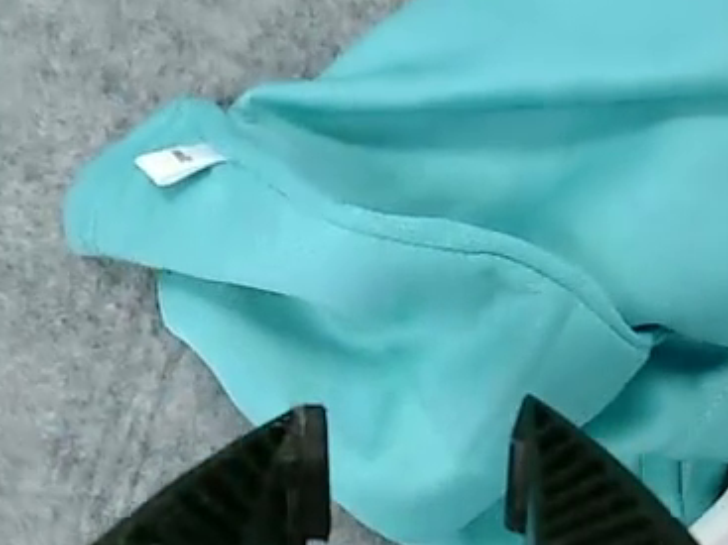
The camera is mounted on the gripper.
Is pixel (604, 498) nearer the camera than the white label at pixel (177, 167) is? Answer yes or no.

Yes.

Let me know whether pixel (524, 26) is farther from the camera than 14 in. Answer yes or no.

No.

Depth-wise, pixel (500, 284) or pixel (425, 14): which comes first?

Pixel (500, 284).

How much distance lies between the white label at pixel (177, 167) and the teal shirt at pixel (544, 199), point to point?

Roughly 3.1 in.

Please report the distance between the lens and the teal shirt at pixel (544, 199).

Roughly 7.6 in.

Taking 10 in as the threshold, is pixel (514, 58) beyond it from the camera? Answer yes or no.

No.

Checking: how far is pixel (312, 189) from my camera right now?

Roughly 7.0 in.

